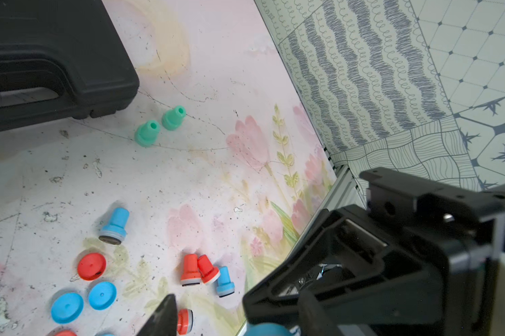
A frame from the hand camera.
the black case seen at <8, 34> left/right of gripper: left
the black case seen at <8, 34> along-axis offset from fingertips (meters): 0.163
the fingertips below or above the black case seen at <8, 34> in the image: below
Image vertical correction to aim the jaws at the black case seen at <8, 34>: up
